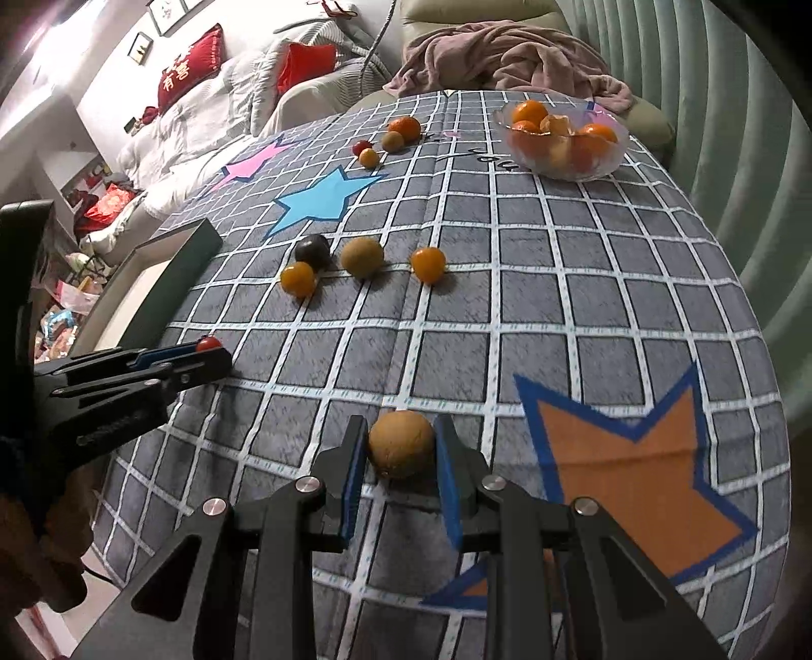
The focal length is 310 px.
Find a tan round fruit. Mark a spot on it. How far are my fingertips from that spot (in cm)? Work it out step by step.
Where the fingertips would meet: at (401, 433), depth ≈ 12.9 cm
Tan round fruit: at (401, 444), depth ≈ 10.6 cm
Forward = object depth - fingertip depth = 10.6 - 12.9 = -2.3 cm
Right of the fingertips ≈ 0.0 cm
Down from the fingertips ≈ -0.2 cm
Straight-line distance = √(forward² + right² + down²) = √((-2.3)² + 0.0² + (-0.2)²) = 2.3 cm
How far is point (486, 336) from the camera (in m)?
0.150
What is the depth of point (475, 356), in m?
0.146
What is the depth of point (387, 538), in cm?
10.7
